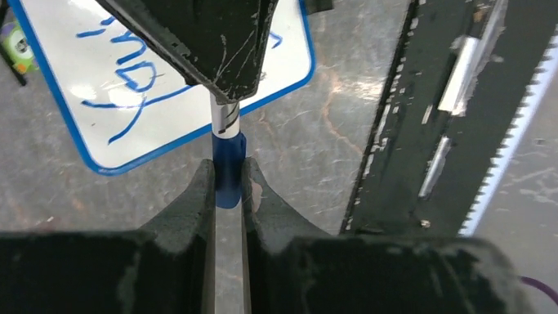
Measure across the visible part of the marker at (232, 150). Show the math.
Physical size ≈ 1.3 cm
Endpoints: (212, 151), (245, 150)
Apparent size = sqrt((245 - 212)^2 + (151 - 150)^2) = 33 px
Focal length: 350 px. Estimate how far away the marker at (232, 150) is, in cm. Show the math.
Distance from the camera = focal length * physical size / apparent size = 350 * 1.3 / 33 = 13.8 cm
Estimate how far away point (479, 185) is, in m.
0.355
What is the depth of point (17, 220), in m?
0.499
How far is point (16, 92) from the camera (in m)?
0.417
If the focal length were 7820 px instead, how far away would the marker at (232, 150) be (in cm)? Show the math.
Distance from the camera = focal length * physical size / apparent size = 7820 * 1.3 / 33 = 308.1 cm
